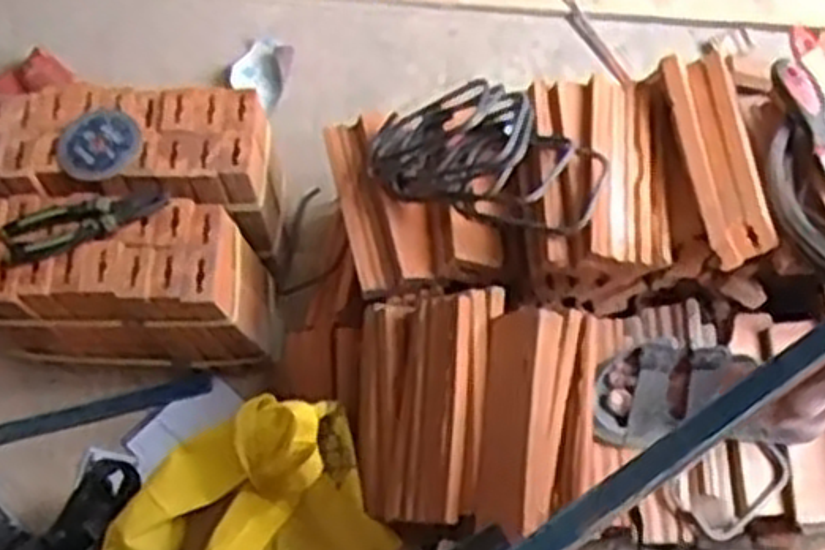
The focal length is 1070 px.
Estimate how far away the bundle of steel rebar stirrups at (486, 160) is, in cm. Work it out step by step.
Edge pixels: (382, 124), (603, 182)
Real size ~ 25.1 cm
Size in pixels = sqrt((603 - 382)**2 + (182 - 124)**2) = 228 px
Depth = focal length * real size / size in pixels = 1070 * 25.1 / 228 = 117.8 cm
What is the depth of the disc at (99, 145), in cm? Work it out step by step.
Edge pixels: (55, 145), (143, 145)
Real size ~ 10.4 cm
Size in pixels = 143 - 55 = 88 px
Depth = focal length * real size / size in pixels = 1070 * 10.4 / 88 = 126.5 cm
